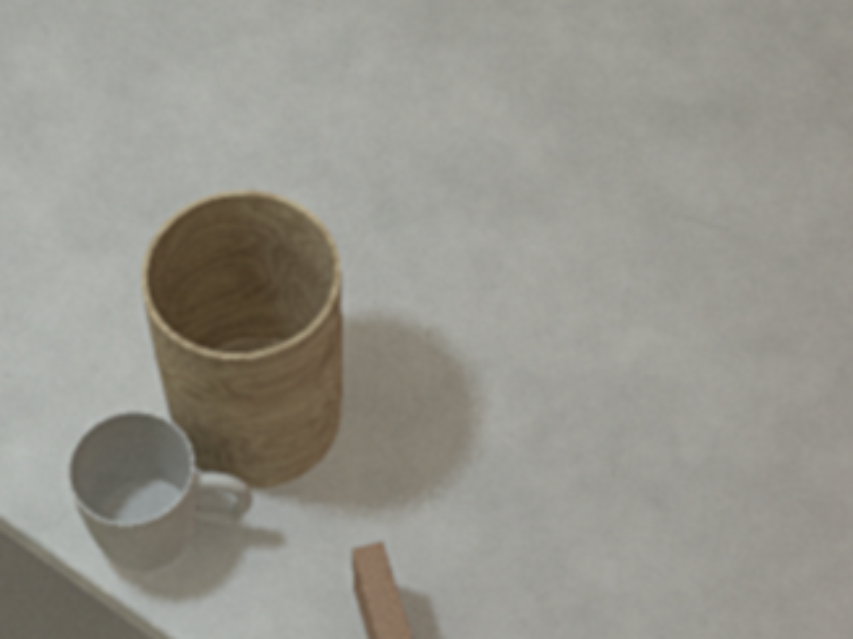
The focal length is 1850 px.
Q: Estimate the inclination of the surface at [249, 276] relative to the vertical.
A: ~1 degree
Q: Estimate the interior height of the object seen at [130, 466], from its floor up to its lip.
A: ~8 centimeters
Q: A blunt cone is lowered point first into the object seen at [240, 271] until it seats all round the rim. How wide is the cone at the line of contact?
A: ~11 centimeters
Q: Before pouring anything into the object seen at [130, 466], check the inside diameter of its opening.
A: ~8 centimeters
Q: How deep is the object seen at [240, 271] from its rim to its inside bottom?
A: ~17 centimeters
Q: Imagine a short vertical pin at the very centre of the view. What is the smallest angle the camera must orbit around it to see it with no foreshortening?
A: ~59 degrees
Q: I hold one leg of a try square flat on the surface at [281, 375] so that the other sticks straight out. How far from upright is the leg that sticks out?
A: ~90 degrees
